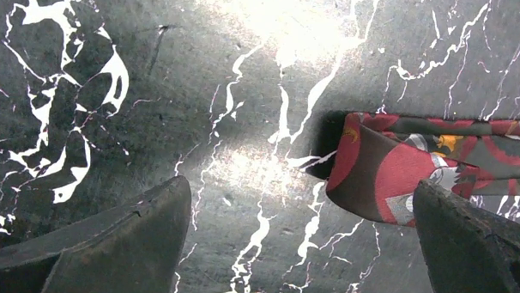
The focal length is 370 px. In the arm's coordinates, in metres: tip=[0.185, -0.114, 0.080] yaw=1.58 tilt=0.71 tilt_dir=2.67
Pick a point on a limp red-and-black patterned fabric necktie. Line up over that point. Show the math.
Limp red-and-black patterned fabric necktie: at (496, 156)
Going straight down, the gripper lands at: (258, 145)
Gap right in the picture ≈ 0.170 m
Gap up in the picture ≈ -0.021 m
Picture right, in the arm's axes = (cos(yaw), sin(yaw)) = (cos(1.58), sin(1.58)) = (-0.009, 1.000)
Picture up, in the arm's axes = (-sin(yaw), cos(yaw)) = (-1.000, -0.009)
Move = gap right × picture right + gap up × picture up = 0.170 × (-0.009, 1.000) + (-0.021) × (-1.000, -0.009) = (0.019, 0.170) m
Goal = tip + move = (0.185, -0.114) + (0.019, 0.170) = (0.204, 0.056) m
Distance to move = √(0.019² + 0.170²) = 0.171 m
Lined up to begin with (within 0.02 m)? 0.171 ≥ 0.02, so no
